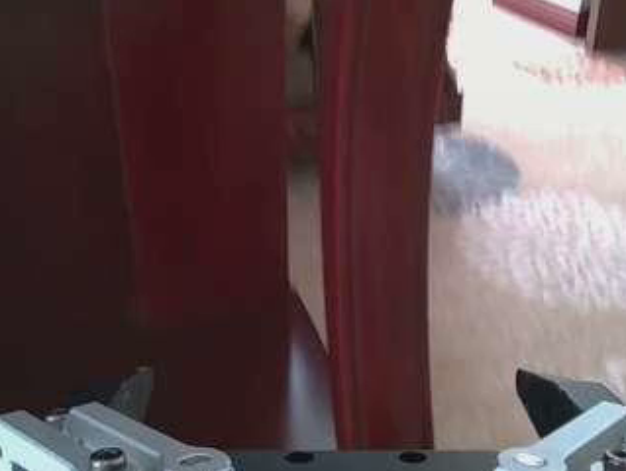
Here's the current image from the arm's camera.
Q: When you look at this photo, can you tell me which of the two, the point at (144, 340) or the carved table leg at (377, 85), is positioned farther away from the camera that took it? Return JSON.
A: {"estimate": "point at (144, 340)"}
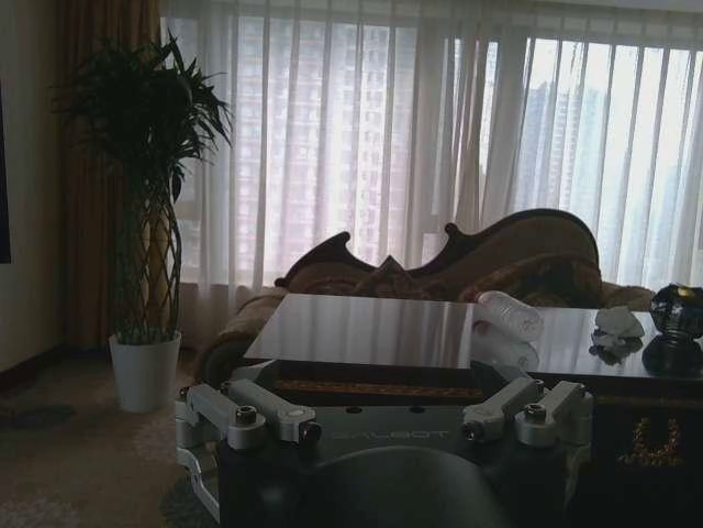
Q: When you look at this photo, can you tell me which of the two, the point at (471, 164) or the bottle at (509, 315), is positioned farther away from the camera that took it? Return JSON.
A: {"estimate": "point at (471, 164)"}
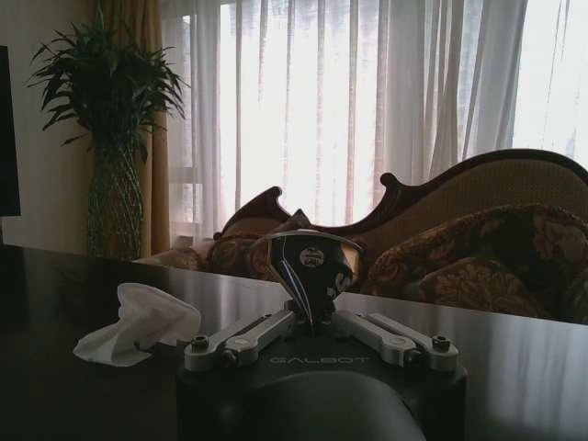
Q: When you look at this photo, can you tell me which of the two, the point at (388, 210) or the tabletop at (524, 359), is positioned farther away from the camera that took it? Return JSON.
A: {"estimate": "point at (388, 210)"}
